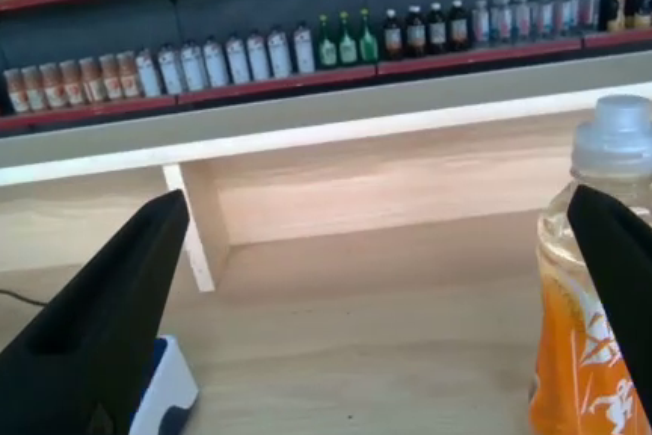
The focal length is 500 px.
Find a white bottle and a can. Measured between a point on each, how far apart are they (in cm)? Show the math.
White bottle: pixel (254, 41), depth ≈ 187.5 cm
Can: pixel (94, 86), depth ≈ 186.6 cm
Offset across the image ≈ 62.8 cm
Depth offset = 187.5 − 186.6 = 0.9 cm
Total distance = √(offset across the image² + depth offset²) = √(62.8² + 0.9²) = 62.8 cm
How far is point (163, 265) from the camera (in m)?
0.108
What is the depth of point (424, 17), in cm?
178.8
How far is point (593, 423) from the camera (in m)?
0.286
